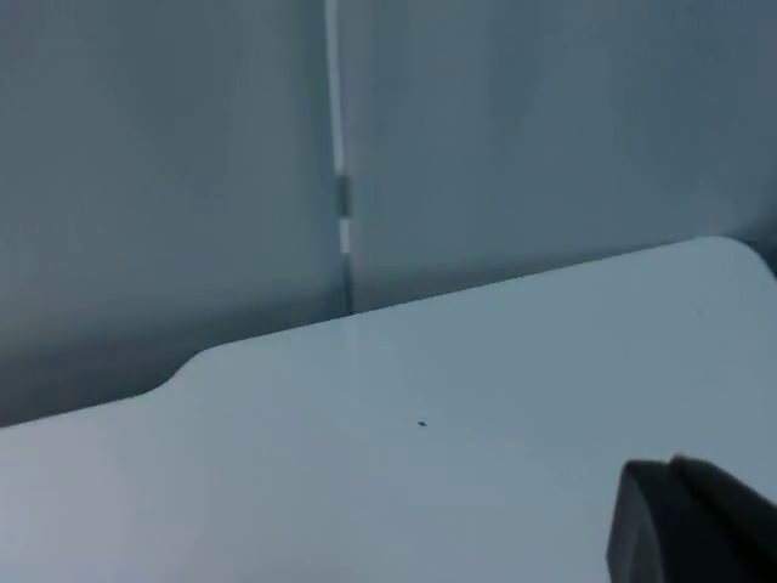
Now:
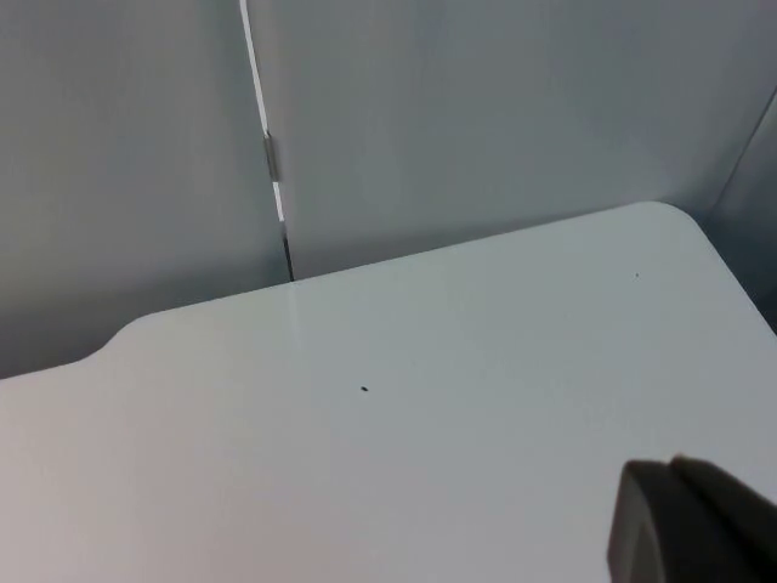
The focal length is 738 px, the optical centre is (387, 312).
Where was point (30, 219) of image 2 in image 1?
[108, 253]
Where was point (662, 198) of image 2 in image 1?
[726, 233]
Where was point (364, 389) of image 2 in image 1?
[421, 423]
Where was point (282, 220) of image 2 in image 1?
[346, 252]
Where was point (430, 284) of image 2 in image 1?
[491, 318]
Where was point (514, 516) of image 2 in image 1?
[580, 558]
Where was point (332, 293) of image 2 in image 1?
[393, 325]
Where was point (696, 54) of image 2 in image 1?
[767, 93]
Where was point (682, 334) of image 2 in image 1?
[750, 374]
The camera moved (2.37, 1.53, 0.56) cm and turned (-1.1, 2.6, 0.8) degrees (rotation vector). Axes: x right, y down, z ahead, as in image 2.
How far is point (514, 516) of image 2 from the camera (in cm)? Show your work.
In image 1: (580, 558)
Lens distortion: small
Corrected for the turn = (580, 558) rotated by (1.1, -2.6, -0.8) degrees = (547, 537)
Shift in x = 547 - 514 = 33 px
Pixels from centre = 547 - 387 = 160 px
Depth = (focal length * move right - pixels from centre * move ahead) / shift = (738 * 2.37 - 160 * 0.56) / 33 = (1749.06 - 89.6) / 33 = 1659.46 / 33 = 50.3 cm
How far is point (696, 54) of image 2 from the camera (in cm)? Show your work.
In image 1: (767, 93)
Lens distortion: small
Corrected for the turn = (767, 93) rotated by (1.1, -2.6, -0.8) degrees = (725, 77)
Shift in x = 725 - 696 = 29 px
Pixels from centre = 725 - 387 = 338 px
Depth = (focal length * move right - pixels from centre * move ahead) / shift = (738 * 2.37 - 338 * 0.56) / 29 = (1749.06 - 189.28) / 29 = 1559.78 / 29 = 53.8 cm
